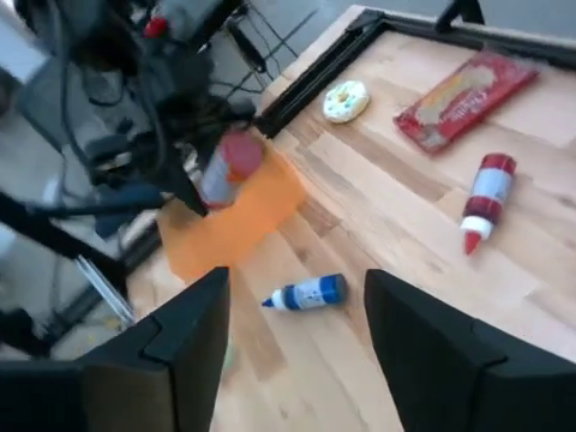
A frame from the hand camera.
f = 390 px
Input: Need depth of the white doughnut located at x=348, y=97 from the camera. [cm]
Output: Approximately 66.6 cm.
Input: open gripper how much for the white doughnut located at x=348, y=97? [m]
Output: About 0.079 m, judging by the image.
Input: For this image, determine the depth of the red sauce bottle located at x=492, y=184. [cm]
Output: Depth: 41.4 cm.
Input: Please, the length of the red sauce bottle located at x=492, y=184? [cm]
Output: 12.0 cm, roughly.
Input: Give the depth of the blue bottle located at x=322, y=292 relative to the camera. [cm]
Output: Maybe 47.4 cm.
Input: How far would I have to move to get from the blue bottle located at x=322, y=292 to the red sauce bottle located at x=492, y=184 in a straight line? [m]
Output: Just about 0.222 m.
